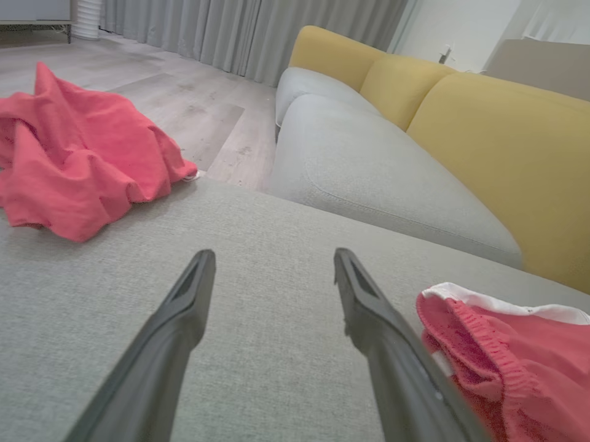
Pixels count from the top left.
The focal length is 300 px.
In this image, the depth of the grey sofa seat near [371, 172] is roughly 70 centimetres.
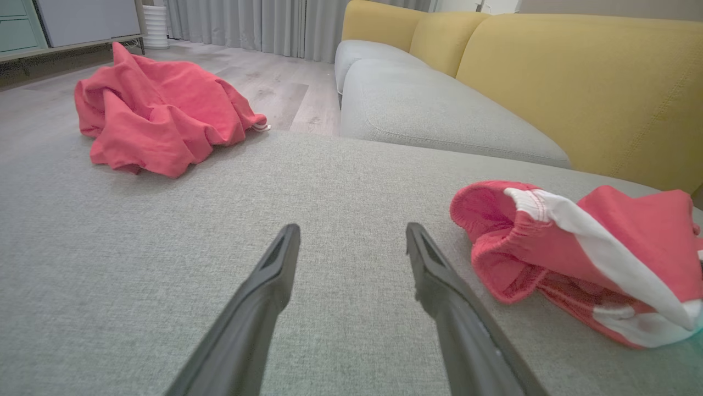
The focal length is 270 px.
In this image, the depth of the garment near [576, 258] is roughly 15 centimetres.
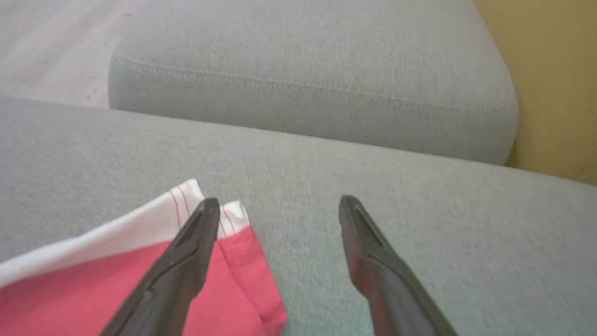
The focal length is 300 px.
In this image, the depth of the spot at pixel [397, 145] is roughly 38 centimetres.
